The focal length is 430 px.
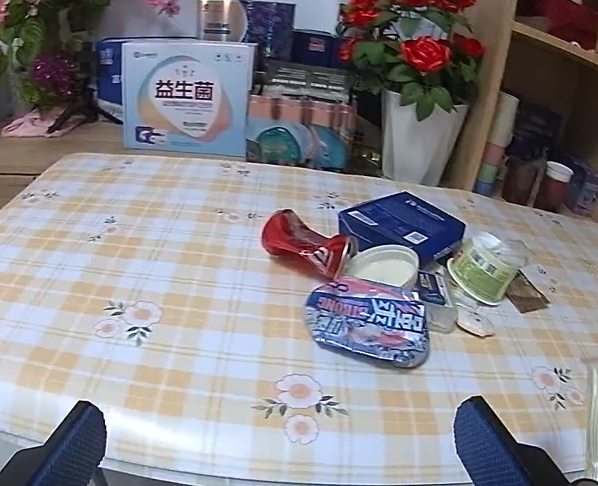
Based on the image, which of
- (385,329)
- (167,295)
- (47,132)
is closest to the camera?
(385,329)

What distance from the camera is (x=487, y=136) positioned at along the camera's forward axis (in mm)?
803

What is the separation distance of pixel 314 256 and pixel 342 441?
0.664ft

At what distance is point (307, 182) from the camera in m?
0.73

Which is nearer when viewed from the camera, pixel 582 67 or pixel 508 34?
pixel 508 34

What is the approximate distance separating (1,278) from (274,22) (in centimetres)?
74.1

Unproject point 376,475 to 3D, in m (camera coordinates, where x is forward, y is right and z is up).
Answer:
(0.299, 0.063, -0.179)

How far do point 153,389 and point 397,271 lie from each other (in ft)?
0.94

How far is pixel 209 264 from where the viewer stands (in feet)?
1.62

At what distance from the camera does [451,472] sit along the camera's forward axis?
0.30 m

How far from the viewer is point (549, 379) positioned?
0.40 metres

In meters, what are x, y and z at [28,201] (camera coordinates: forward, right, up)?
(0.577, -0.416, 0.072)

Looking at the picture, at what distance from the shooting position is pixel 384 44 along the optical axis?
695mm

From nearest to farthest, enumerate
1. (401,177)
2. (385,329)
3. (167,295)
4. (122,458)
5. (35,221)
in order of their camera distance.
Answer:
1. (122,458)
2. (385,329)
3. (167,295)
4. (35,221)
5. (401,177)

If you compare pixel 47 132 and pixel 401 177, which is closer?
pixel 401 177

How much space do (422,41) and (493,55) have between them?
0.15 metres

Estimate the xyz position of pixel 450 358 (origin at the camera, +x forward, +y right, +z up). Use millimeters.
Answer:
(407, 154, -114)

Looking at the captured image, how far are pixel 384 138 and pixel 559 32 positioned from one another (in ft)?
1.74

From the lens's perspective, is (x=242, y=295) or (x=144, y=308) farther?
(x=242, y=295)

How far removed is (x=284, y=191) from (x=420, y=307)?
0.35m

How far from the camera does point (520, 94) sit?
102.2 centimetres

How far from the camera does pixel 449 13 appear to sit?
673 millimetres

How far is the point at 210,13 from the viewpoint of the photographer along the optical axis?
84.2 centimetres
